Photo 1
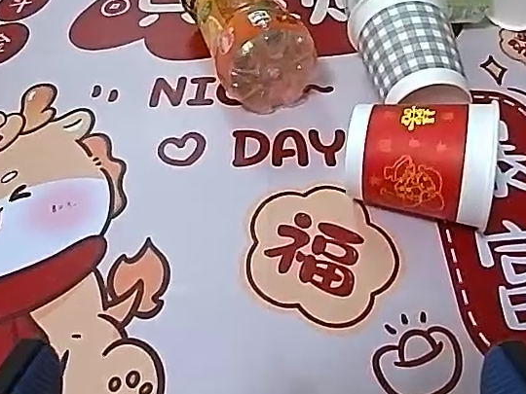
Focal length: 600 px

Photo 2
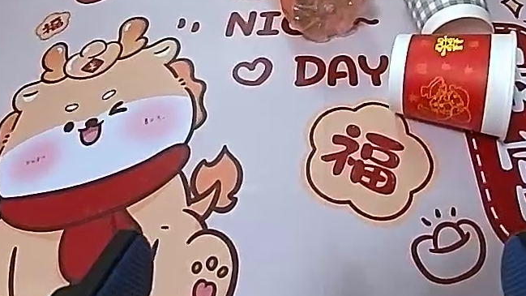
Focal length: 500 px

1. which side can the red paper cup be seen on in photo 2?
right
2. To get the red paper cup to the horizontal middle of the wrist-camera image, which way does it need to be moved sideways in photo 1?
left
